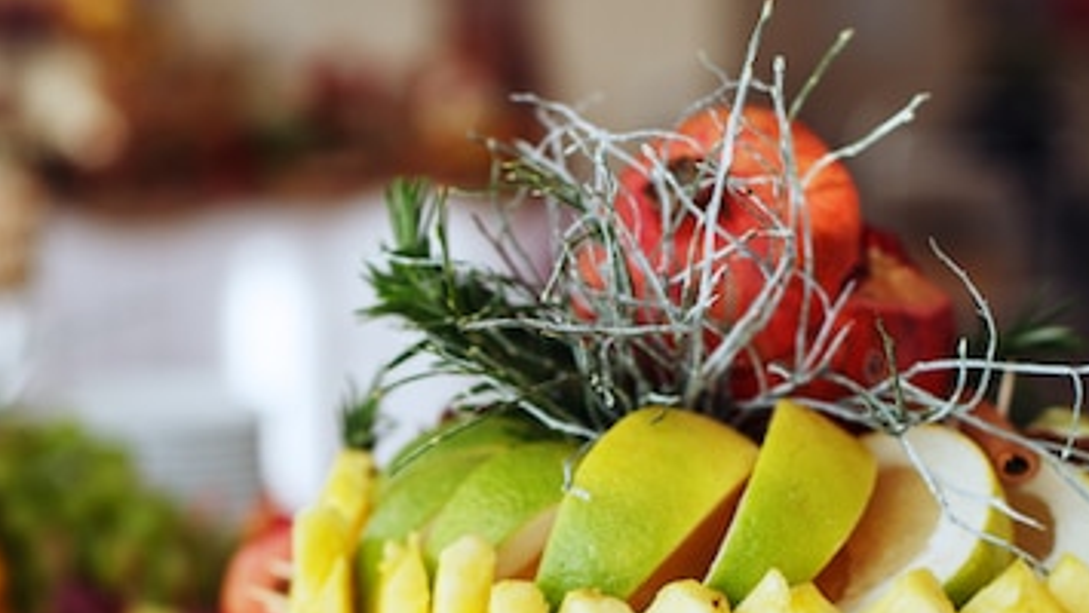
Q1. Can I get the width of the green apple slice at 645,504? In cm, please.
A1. Approximately 4.3 cm.

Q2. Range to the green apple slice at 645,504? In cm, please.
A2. The depth is 88.8 cm.

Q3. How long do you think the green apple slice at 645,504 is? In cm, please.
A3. I'd say 6.5 cm.

